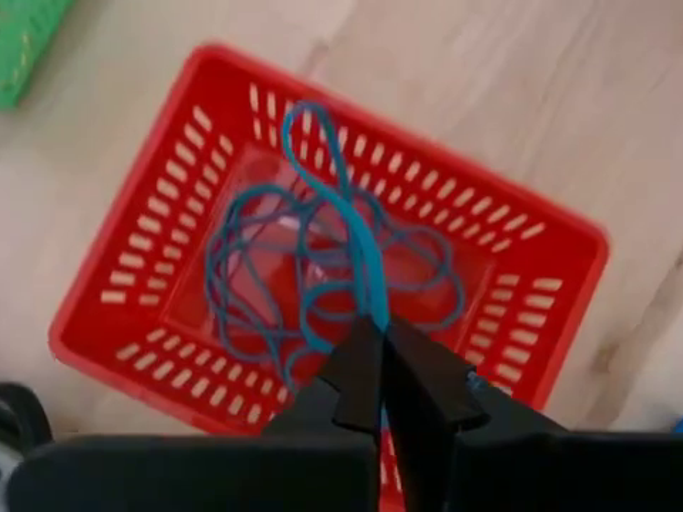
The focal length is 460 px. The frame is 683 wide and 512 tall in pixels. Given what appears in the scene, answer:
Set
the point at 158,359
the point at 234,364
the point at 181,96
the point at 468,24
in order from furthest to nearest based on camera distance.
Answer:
the point at 468,24, the point at 234,364, the point at 158,359, the point at 181,96

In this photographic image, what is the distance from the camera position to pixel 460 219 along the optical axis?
0.185 metres

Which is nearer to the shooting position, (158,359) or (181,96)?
(181,96)

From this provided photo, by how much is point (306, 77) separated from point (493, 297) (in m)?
0.126

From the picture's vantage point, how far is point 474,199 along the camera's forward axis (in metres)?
0.166

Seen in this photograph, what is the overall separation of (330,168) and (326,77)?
0.045m

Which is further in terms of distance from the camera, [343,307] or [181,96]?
[343,307]

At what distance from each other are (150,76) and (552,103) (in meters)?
0.182

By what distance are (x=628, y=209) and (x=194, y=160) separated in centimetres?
19.3

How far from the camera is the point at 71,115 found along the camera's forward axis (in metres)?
0.192

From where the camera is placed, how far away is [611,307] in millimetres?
210

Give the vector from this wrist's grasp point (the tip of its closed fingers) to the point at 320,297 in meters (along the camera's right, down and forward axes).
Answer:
(-0.017, -0.002, 0.091)

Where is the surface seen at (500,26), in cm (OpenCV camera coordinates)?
(7.4, -10.7, 21.6)

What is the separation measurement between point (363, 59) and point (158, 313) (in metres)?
0.143

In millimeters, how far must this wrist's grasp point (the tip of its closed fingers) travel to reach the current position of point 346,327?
91

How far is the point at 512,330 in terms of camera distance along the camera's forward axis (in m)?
0.175

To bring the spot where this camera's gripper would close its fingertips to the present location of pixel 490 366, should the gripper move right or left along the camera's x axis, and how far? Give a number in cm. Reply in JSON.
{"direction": "right", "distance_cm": 4.9}

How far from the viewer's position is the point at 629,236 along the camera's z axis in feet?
0.702

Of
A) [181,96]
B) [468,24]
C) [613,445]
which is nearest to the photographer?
[613,445]

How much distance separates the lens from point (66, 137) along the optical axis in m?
0.191

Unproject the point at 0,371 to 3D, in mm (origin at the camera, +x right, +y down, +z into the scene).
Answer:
(-140, 48, 184)

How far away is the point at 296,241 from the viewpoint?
0.201m

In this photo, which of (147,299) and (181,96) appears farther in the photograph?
(147,299)

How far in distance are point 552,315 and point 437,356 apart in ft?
0.316

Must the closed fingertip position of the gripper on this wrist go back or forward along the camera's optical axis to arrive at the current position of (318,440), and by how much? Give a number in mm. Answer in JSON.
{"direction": "back", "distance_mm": 75}

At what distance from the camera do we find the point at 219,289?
197mm

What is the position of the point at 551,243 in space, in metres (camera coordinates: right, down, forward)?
(0.075, -0.004, 0.166)
